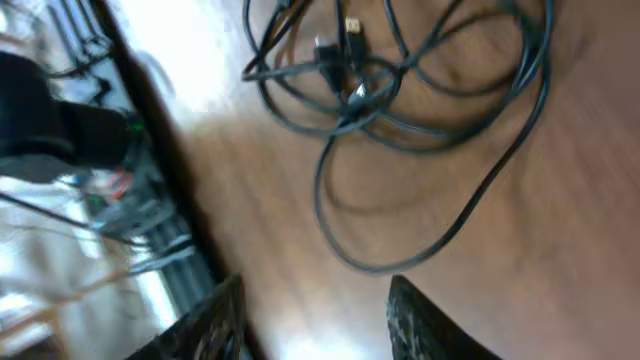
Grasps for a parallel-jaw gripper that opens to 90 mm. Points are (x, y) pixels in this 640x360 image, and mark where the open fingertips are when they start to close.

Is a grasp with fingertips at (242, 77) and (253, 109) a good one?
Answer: No

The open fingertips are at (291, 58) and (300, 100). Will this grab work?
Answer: Yes

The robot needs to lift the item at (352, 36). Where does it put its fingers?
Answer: [[293, 62], [298, 95]]

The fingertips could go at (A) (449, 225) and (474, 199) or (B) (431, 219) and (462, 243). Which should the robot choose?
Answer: B

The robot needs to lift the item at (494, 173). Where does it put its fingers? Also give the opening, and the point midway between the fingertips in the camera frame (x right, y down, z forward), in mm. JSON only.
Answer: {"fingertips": [[447, 201], [476, 224]], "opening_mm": 28, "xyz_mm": [117, 27, 261]}

